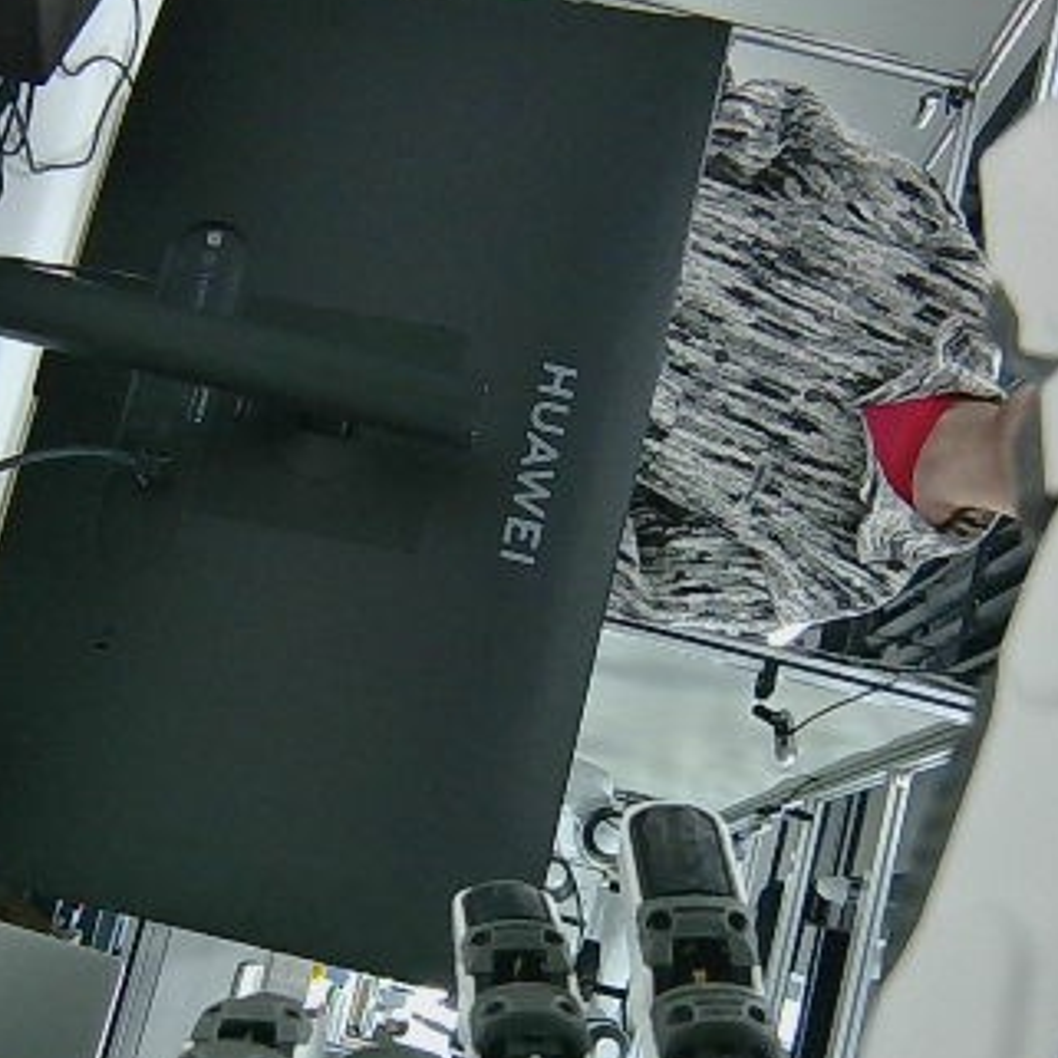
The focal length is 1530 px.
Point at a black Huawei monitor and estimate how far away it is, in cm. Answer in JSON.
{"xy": [271, 703], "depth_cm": 75.8}
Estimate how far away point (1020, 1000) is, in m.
0.09
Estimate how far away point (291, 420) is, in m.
0.79
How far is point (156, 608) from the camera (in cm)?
77.8
